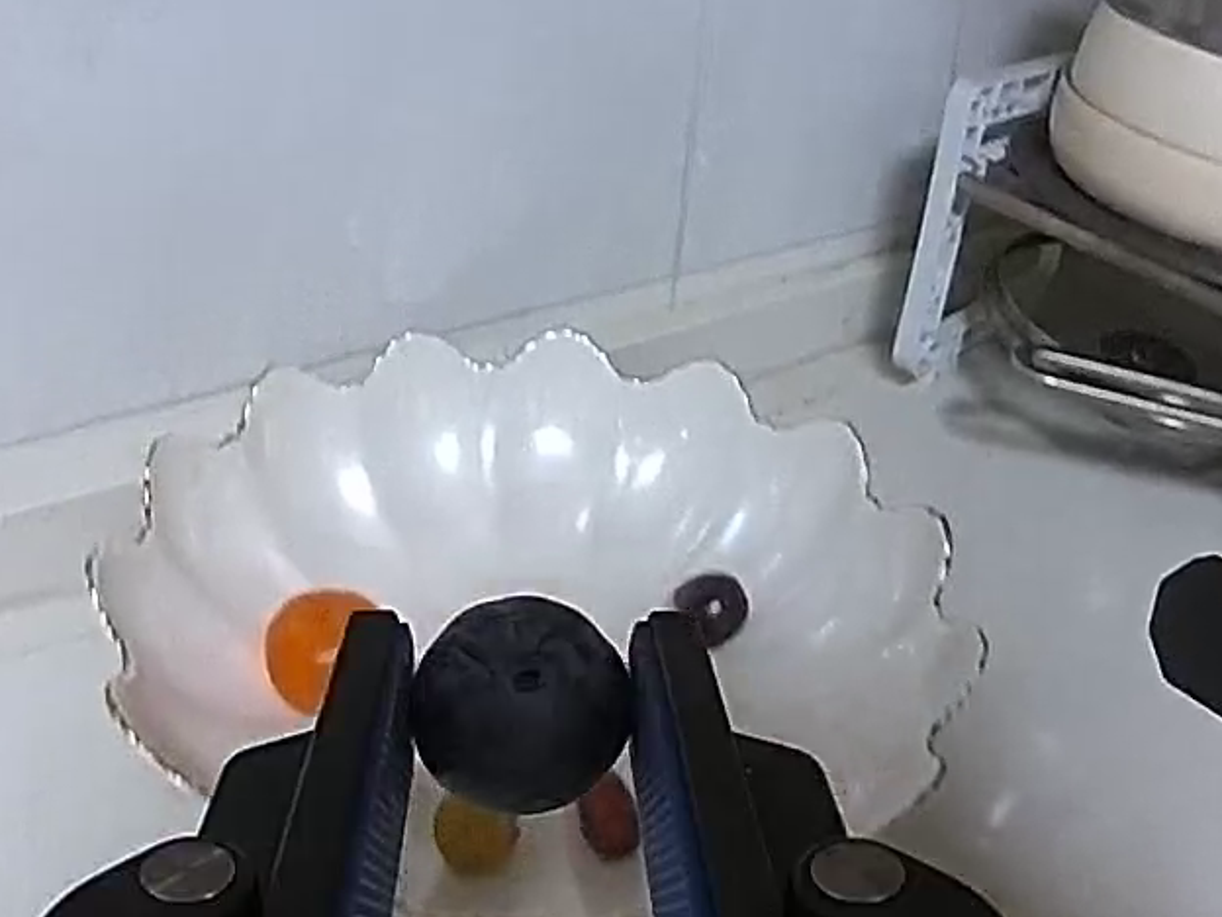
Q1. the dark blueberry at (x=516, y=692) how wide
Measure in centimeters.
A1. Approximately 2.2 cm.

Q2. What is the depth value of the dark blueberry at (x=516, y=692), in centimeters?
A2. Approximately 11.5 cm.

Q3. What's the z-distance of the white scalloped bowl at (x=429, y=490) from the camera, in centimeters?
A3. Approximately 48.2 cm.

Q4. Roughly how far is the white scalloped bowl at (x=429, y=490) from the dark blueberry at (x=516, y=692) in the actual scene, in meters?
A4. Approximately 0.369 m.

